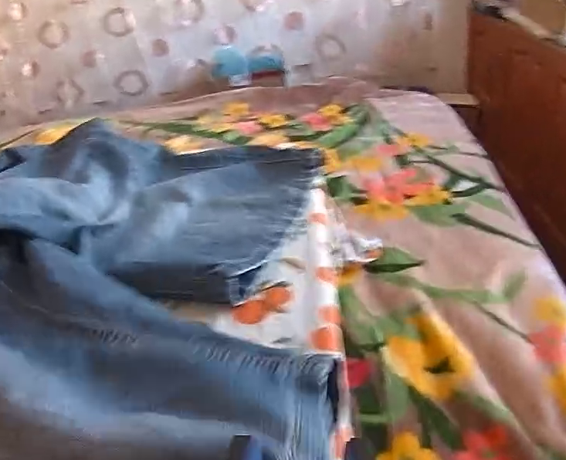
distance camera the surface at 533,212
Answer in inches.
That's 63in.
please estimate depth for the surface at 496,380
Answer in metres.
Estimated at 0.59m.
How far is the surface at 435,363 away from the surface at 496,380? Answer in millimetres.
90mm or so.
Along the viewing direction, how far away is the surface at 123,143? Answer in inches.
Around 24in.
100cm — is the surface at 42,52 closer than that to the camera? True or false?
False.
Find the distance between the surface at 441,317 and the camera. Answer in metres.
Close to 0.69m.
